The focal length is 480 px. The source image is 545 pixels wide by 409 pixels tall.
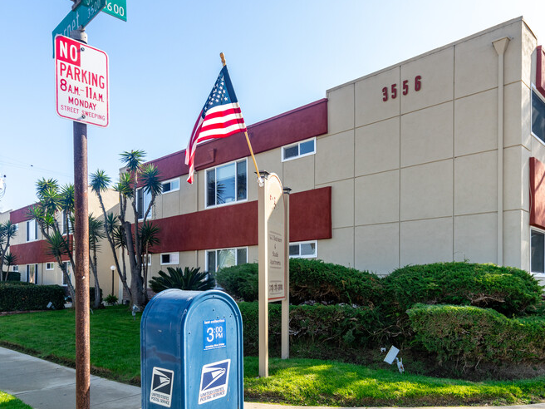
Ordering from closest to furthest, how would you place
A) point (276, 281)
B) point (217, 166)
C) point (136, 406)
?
point (136, 406), point (276, 281), point (217, 166)

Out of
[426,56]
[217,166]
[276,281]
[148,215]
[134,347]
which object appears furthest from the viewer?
[148,215]

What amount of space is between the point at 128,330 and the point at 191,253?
5.54 metres

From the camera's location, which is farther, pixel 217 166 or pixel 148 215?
pixel 148 215

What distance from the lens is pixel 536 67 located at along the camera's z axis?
35.7 feet

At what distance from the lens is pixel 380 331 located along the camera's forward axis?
8.69 metres

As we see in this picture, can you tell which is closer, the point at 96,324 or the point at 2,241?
the point at 96,324

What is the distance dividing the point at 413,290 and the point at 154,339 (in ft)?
18.3

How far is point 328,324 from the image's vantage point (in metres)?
8.76

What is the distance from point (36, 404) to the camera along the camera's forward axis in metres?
5.96

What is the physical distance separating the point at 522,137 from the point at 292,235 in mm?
6506

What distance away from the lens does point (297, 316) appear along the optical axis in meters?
8.77

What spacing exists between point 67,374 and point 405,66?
9889 millimetres

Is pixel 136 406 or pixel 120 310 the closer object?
pixel 136 406

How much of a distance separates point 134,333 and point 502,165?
30.3ft

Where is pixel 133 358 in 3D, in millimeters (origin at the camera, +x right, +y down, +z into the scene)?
(-2477, 2746, 8443)

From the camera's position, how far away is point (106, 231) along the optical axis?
66.5 feet

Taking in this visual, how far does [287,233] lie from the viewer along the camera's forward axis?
8097mm

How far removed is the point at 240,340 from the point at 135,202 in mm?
15873

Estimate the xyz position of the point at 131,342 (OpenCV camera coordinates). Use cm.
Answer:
(-308, 301, 1040)

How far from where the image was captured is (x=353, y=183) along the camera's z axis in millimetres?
12671

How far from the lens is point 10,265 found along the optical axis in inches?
1221

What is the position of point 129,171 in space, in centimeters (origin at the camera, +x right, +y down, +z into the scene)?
(-587, -132, 1982)
